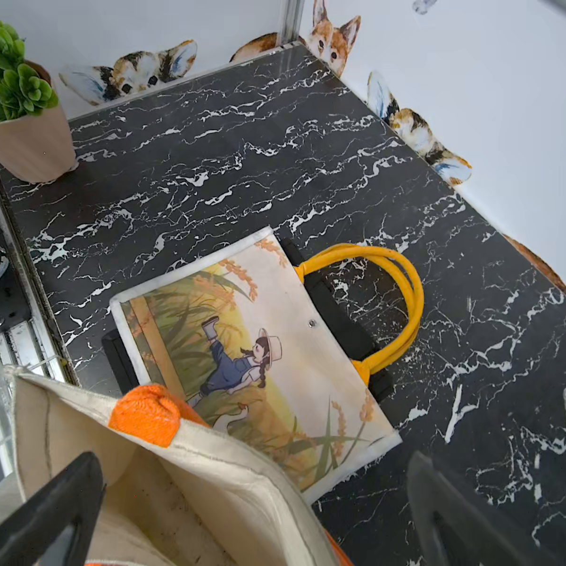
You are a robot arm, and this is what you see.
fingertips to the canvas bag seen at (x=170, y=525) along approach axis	13 cm
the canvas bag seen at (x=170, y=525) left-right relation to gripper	Left
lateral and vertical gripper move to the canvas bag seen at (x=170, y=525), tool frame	Left: 9 cm, down: 27 cm
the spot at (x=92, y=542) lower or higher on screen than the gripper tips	Lower
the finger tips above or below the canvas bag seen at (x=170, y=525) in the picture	Above
